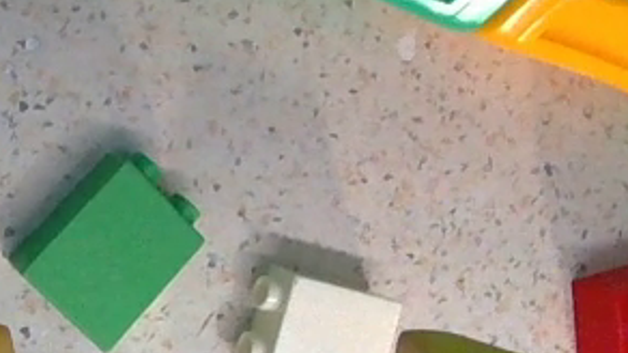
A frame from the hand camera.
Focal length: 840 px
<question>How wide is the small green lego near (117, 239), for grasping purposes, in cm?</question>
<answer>3.8</answer>
